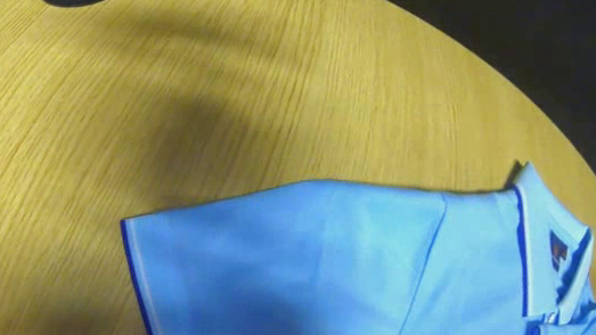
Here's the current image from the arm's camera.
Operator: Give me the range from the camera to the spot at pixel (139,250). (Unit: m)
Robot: 0.131 meters
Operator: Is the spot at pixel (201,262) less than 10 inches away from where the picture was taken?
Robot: yes
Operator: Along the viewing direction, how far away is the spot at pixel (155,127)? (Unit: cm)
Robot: 15.9 centimeters
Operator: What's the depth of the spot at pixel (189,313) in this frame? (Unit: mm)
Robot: 130 millimeters
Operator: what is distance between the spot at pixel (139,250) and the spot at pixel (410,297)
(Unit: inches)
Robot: 5.5 inches
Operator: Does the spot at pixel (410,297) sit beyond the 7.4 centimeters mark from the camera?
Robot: yes
